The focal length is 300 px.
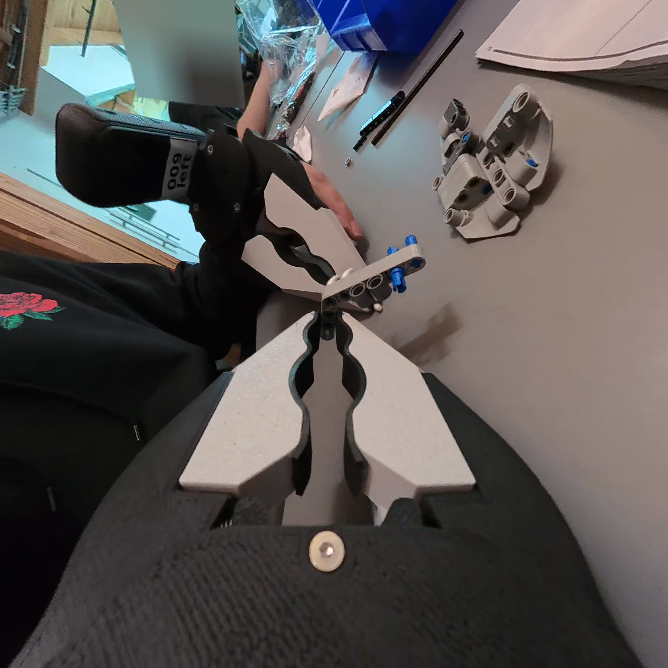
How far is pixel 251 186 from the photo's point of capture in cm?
19.9

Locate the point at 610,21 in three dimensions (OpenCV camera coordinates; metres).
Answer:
(0.119, -0.135, 0.137)

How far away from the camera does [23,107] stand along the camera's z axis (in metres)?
3.869

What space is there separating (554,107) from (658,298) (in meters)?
0.111

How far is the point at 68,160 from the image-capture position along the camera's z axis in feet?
0.476

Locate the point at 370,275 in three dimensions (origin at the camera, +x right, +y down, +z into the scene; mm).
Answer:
(14, -23, 124)

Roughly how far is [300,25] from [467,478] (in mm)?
1045

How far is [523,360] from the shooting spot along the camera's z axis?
112 mm

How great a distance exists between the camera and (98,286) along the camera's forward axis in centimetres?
34.5

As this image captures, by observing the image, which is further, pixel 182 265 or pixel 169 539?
pixel 182 265

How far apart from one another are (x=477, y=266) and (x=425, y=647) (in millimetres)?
140

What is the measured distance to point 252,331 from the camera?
39.0 cm

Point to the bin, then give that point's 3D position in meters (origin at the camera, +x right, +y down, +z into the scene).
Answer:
[380,9], at (0.038, -0.271, 0.260)

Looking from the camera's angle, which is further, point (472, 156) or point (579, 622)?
point (472, 156)

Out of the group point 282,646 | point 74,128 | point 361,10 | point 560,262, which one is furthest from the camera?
point 361,10

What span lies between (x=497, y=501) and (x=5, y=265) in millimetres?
446

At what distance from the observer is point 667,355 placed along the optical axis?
0.277ft

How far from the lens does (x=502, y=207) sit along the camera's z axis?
13.5cm
